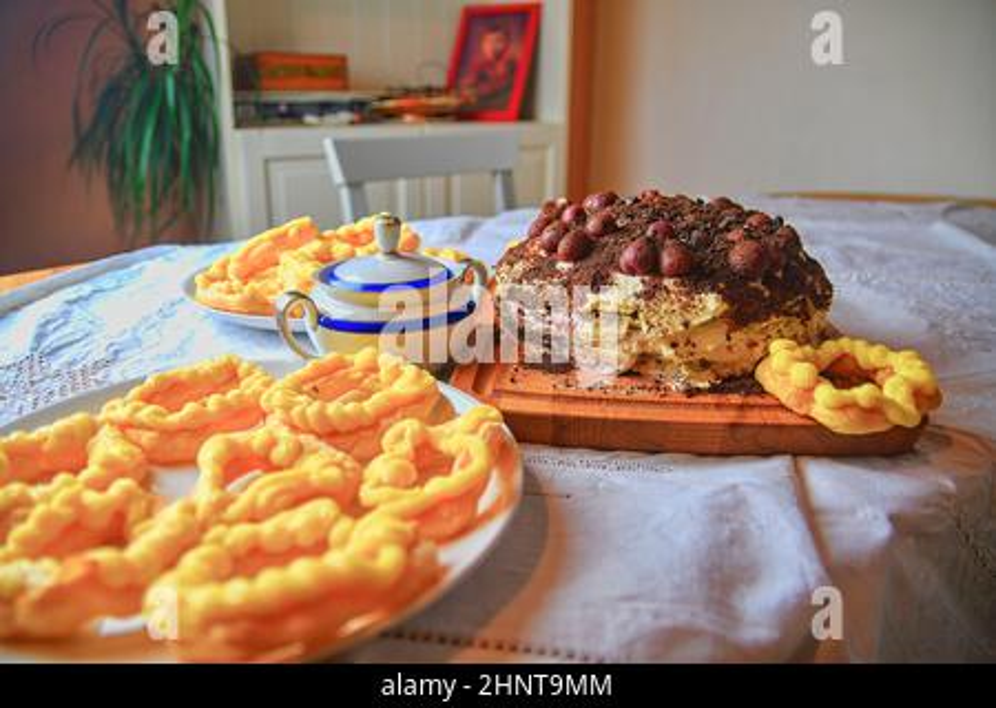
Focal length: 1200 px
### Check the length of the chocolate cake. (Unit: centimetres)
21.1 centimetres

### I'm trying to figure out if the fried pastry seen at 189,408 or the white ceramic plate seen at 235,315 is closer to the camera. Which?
the fried pastry

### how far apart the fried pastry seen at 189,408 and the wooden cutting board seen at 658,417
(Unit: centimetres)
26.8 centimetres

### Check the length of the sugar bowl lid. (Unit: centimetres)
8.9 centimetres

